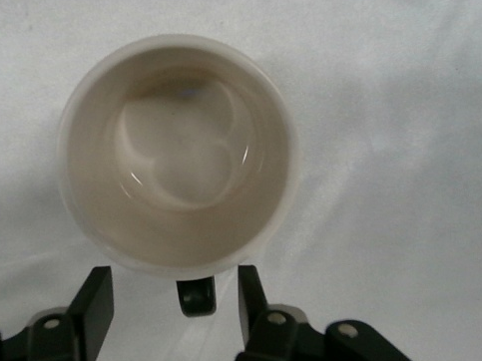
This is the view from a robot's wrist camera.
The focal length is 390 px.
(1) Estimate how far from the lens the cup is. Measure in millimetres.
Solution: 222 mm
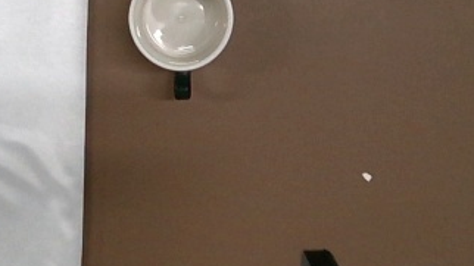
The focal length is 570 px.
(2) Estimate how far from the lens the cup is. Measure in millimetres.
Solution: 594 mm
